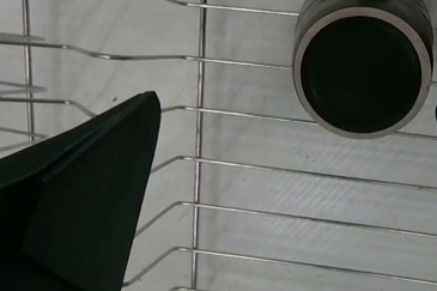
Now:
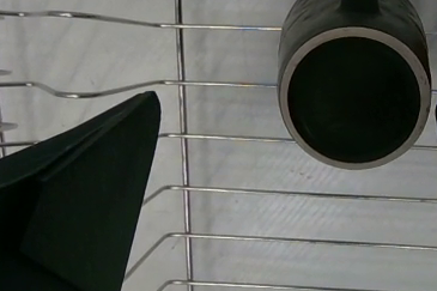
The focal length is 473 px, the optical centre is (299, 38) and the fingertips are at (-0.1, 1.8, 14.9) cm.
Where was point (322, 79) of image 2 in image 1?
[333, 53]
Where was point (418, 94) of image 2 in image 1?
[419, 71]
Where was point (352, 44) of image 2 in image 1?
[362, 23]
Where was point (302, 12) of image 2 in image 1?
out of view
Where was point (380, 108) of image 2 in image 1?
[384, 83]
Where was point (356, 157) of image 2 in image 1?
[360, 127]
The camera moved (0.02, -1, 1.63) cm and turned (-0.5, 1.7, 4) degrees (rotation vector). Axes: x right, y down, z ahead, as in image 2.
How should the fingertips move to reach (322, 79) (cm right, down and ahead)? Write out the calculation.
Match in image 1: (333, 53)
Lens distortion: small
Without the rotation = (333, 53) rotated by (0.5, -1.7, -4) degrees = (320, 47)
Shift in y = 47 − 79 = -32 px
Pixels from centre = 47 − 38 = 9 px
Depth = (focal length × move down − pixels from centre × move ahead) / shift = (473 × (-1) − 9 × 1.63) / (-32) = (-473 − 14.67) / (-32) = -487.67 / (-32) = 15.2 cm
Right of the camera = (x − centre x) × depth / focal length = (322 − 299) × 15.2 / 473 = 0.7 cm
Down from the camera = (y − centre y) × depth / focal length = (79 − 38) × 15.2 / 473 = 1.3 cm
From the fingertips = (right, down, depth) − fingertips = (0.7, 1.3, 15.2) − (-0.1, 1.8, 14.9) = (0.8, -0.5, 0.3) cm
Between the fingers? maybe
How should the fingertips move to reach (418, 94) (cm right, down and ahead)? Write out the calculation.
Match in image 1: (419, 71)
Lens distortion: small
Without the rotation = (419, 71) rotated by (0.5, -1.7, -4) degrees = (406, 59)
Shift in y = 59 − 94 = -35 px
Pixels from centre = 59 − 38 = 21 px
Depth = (focal length × move down − pixels from centre × move ahead) / shift = (473 × (-1) − 21 × 1.63) / (-35) = (-473 − 34.23) / (-35) = -507.23 / (-35) = 14.5 cm
Right of the camera = (x − centre x) × depth / focal length = (418 − 299) × 14.5 / 473 = 3.6 cm
Down from the camera = (y − centre y) × depth / focal length = (94 − 38) × 14.5 / 473 = 1.7 cm
From the fingertips = (right, down, depth) − fingertips = (3.6, 1.7, 14.5) − (-0.1, 1.8, 14.9) = (3.7, -0.1, -0.4) cm
Between the fingers? maybe
